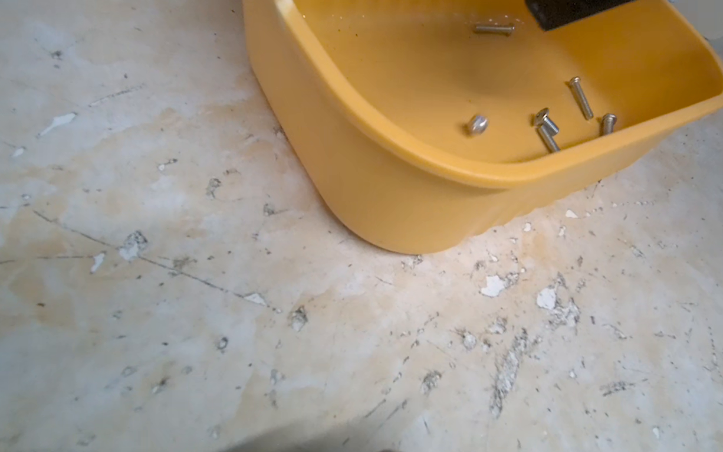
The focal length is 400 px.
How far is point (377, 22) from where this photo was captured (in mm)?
237

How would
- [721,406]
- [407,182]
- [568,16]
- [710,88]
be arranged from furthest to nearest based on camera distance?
[710,88]
[721,406]
[568,16]
[407,182]

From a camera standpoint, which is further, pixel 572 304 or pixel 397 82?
pixel 397 82

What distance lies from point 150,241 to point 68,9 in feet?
0.374

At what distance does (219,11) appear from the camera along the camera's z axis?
216 millimetres

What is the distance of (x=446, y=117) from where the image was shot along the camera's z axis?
8.42 inches

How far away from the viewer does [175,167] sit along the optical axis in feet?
0.540

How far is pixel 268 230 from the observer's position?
0.159 meters

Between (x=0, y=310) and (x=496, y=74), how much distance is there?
0.250 metres

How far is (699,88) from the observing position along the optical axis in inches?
8.26

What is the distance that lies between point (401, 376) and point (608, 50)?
24.9 cm

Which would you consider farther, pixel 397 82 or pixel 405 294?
pixel 397 82

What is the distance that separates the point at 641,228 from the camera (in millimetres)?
216

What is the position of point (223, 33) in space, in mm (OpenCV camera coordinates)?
(-65, -86, 209)

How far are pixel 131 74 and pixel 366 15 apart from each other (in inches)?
4.84

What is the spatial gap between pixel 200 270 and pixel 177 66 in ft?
0.310

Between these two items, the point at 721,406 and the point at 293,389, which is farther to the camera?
the point at 721,406

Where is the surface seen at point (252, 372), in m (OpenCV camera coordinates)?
(-0.034, 0.045, 0.131)

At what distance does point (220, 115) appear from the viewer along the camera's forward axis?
18.3cm

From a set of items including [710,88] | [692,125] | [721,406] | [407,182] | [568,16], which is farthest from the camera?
[692,125]

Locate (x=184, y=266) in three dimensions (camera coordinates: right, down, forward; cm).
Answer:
(-5.9, 1.4, 14.5)

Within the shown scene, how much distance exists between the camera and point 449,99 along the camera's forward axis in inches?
8.74

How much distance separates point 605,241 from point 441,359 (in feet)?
0.411
